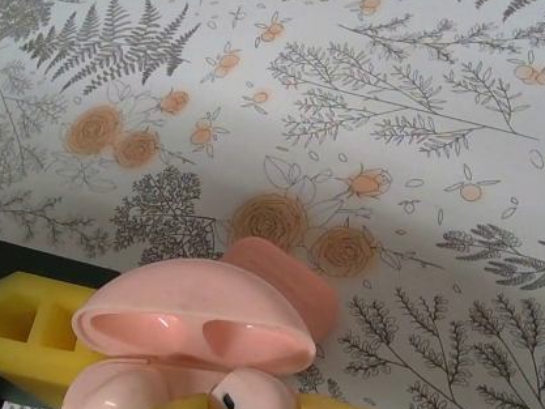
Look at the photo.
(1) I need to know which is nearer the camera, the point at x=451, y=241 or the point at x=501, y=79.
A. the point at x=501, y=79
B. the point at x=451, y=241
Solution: B
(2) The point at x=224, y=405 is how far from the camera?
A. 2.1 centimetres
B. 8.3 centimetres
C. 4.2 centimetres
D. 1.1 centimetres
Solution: B
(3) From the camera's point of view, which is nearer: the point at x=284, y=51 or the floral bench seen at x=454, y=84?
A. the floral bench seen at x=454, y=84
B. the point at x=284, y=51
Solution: A
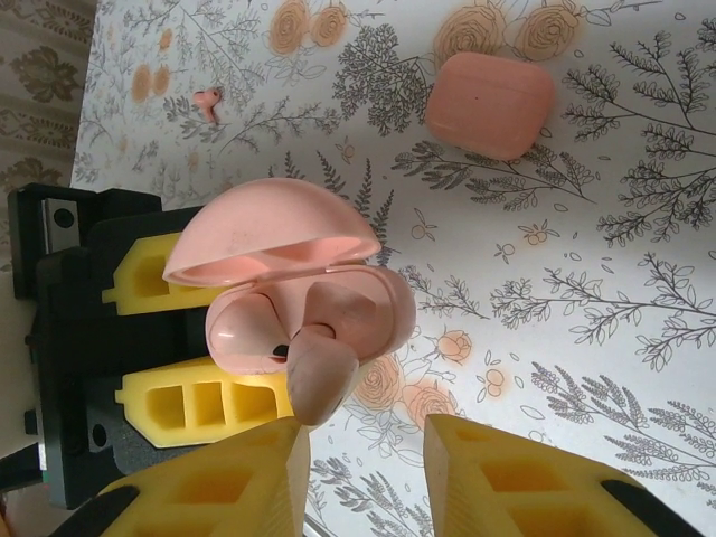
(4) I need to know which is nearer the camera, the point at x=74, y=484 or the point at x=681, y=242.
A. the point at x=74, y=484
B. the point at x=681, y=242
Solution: A
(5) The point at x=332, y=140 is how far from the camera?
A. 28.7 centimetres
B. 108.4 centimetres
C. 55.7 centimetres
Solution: A
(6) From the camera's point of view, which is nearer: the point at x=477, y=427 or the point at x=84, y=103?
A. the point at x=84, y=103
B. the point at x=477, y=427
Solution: B
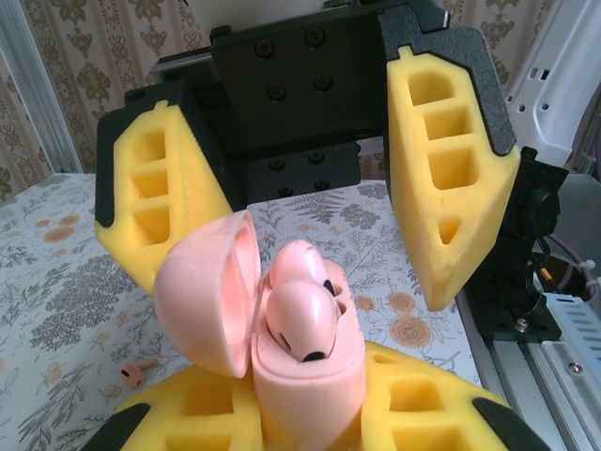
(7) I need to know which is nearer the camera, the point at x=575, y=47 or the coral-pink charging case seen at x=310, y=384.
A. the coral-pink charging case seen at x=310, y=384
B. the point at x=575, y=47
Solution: A
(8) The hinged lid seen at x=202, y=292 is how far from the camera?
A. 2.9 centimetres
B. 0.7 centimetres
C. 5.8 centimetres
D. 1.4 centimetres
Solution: C
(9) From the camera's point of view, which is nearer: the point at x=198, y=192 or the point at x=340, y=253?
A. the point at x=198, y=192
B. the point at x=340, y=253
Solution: A
